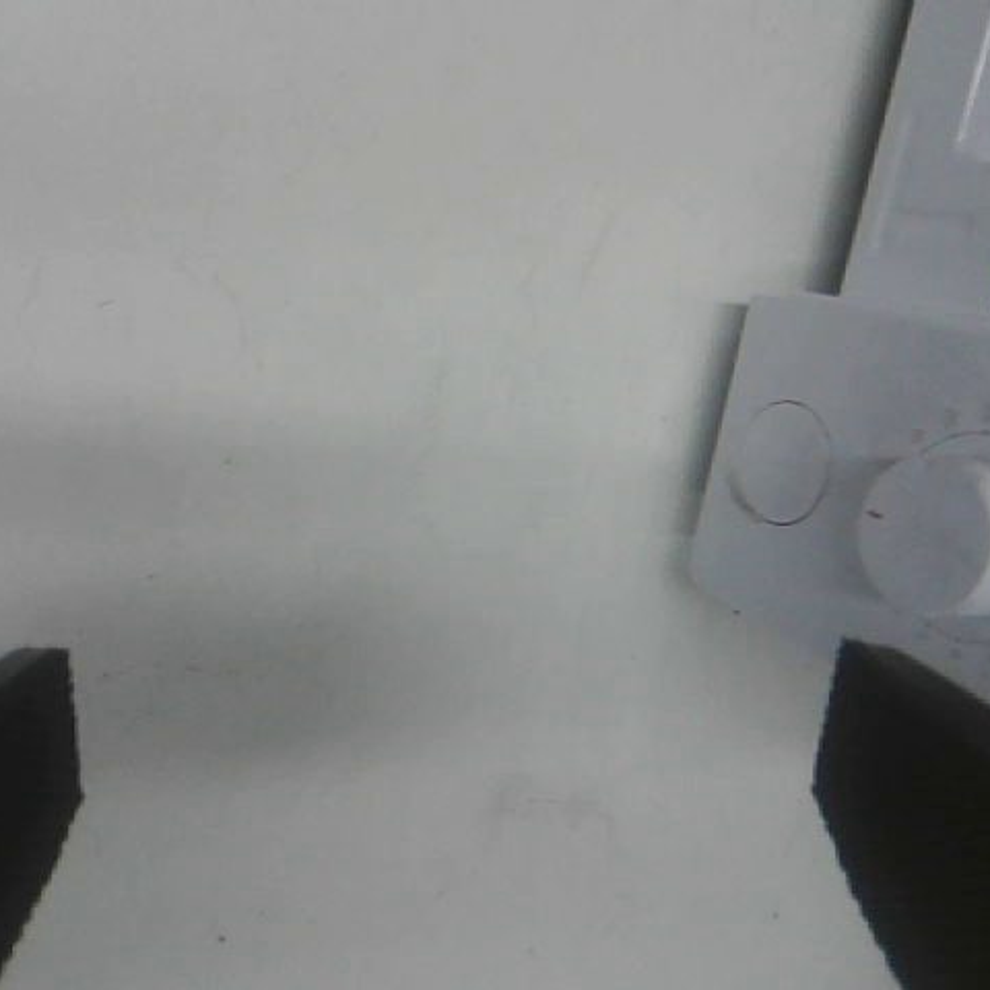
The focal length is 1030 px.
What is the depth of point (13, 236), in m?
0.237
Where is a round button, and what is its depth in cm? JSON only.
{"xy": [782, 458], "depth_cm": 29.6}
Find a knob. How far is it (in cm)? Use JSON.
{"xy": [958, 539], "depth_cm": 22.6}
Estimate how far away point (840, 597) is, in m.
0.275
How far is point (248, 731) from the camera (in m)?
0.296
